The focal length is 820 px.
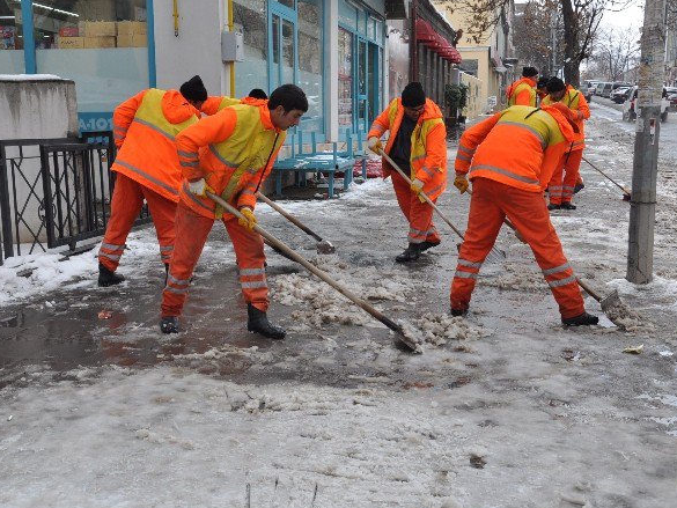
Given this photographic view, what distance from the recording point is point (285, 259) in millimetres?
7944

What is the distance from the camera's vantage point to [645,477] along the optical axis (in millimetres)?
3294

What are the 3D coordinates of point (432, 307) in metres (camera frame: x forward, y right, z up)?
(6.21, 0.71, -0.40)

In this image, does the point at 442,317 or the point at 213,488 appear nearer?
the point at 213,488

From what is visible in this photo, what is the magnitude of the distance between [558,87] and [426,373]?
6495mm

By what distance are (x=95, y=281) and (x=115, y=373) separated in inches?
97.8

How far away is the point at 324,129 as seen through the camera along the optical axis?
647 inches

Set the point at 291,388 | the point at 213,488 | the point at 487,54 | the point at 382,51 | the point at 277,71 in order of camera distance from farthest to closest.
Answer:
the point at 487,54
the point at 382,51
the point at 277,71
the point at 291,388
the point at 213,488

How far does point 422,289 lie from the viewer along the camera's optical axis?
6.76 meters

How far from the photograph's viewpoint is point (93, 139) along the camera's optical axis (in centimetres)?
888

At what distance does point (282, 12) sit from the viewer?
13341 mm

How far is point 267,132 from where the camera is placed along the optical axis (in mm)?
5040

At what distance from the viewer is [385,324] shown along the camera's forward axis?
5.10 metres

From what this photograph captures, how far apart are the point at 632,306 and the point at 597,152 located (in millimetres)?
17693

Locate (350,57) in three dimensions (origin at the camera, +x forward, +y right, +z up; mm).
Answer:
(18250, 257, 4386)

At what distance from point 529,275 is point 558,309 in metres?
1.06

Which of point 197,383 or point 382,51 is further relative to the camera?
point 382,51

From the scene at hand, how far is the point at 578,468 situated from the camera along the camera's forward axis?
3367 mm

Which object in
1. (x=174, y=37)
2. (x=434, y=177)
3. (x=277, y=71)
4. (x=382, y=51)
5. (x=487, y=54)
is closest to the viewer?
(x=434, y=177)

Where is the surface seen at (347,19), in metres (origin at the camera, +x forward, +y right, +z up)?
(17.62, 0.20, 5.06)

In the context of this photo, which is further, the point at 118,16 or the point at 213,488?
the point at 118,16

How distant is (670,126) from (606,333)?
31984 mm

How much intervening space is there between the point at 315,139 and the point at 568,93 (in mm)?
5077
